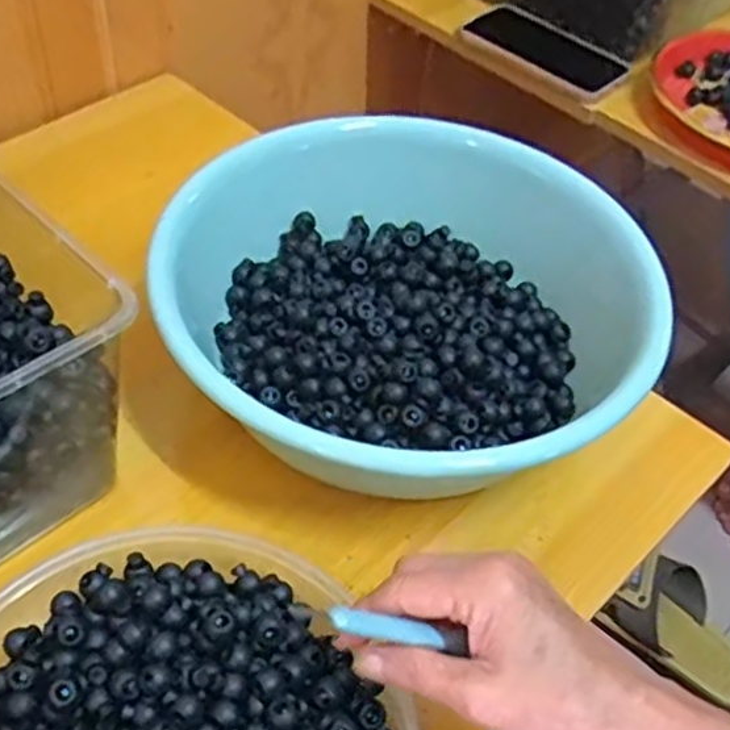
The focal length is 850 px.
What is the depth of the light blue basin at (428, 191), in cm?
52.9
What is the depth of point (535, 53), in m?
0.834
